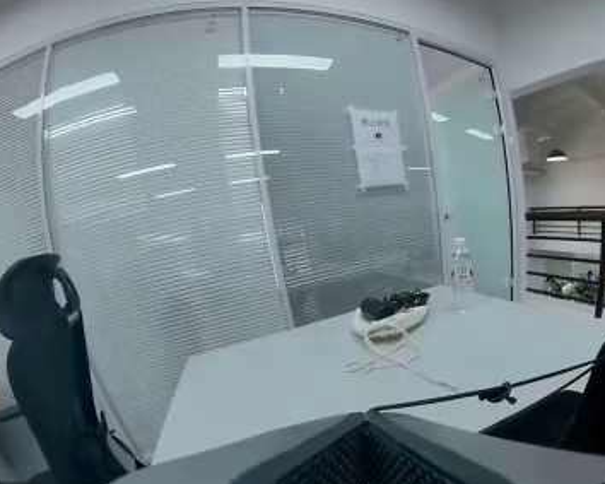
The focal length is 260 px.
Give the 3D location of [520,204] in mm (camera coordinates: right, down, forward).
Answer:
(1794, -396, 1703)

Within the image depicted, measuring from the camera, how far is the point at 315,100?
135.7 cm

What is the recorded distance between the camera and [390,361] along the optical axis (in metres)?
0.492

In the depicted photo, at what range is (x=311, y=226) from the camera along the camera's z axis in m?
1.351

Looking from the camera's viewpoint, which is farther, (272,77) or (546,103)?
(546,103)

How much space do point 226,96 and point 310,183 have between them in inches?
23.93

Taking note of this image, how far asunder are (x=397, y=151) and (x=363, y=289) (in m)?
0.860

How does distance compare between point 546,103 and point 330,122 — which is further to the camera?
point 546,103

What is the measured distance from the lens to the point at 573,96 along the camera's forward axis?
2382mm

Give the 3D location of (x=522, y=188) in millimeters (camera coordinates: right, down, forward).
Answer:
(1809, -534, 1701)

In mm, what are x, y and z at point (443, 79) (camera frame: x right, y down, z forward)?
(973, -1266, 1628)

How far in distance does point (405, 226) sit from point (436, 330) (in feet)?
3.313

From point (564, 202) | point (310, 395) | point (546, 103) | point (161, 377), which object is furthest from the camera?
point (564, 202)

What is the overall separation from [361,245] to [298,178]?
492mm

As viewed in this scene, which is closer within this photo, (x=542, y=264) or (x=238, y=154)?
(x=238, y=154)

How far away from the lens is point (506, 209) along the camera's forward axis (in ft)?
5.891

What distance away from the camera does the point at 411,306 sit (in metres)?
0.710

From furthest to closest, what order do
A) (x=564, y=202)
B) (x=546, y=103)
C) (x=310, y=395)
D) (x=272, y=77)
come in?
1. (x=564, y=202)
2. (x=546, y=103)
3. (x=272, y=77)
4. (x=310, y=395)

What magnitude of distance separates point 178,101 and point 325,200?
88.2cm

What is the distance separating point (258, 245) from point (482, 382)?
1110 millimetres

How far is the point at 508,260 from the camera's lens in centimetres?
183.0

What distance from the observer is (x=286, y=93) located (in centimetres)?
132.1

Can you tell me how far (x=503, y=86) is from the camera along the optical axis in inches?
66.63
